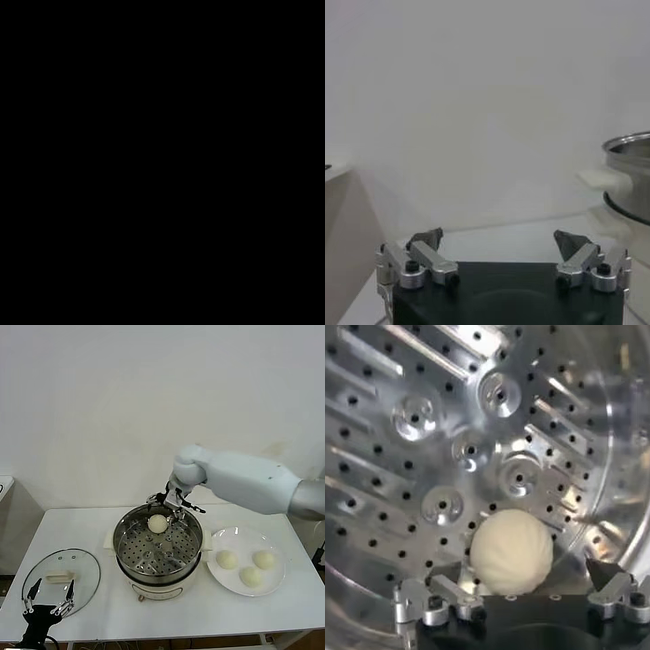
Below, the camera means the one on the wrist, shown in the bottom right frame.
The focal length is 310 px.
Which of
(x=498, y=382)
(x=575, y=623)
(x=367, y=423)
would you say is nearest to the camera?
(x=575, y=623)

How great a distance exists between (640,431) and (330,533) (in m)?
0.269

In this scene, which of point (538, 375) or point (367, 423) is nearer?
point (367, 423)

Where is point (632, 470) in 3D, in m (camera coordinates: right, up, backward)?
(0.134, 0.015, -0.272)

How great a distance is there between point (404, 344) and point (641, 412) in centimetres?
19.8

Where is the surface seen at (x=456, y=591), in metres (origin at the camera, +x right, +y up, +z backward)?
(-0.016, -0.056, -0.164)

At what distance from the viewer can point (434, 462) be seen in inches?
9.96

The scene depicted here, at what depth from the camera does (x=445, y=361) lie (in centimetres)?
24.1

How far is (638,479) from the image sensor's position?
26.5cm

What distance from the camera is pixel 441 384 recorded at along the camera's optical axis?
0.244m

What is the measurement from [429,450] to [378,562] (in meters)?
0.100

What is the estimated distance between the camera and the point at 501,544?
254mm

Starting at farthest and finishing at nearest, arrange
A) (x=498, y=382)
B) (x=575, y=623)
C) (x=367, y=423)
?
(x=498, y=382), (x=367, y=423), (x=575, y=623)

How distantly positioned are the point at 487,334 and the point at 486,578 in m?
0.200

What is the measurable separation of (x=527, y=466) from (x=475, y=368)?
95 millimetres

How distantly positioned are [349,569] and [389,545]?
35 millimetres

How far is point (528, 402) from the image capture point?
0.270 meters

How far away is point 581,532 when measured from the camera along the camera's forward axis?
0.305 metres

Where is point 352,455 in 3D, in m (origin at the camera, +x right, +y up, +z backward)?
(-0.098, 0.023, -0.233)

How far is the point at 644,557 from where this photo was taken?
1.774 ft

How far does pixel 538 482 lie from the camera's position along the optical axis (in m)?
0.286

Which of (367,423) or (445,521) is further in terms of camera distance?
(445,521)
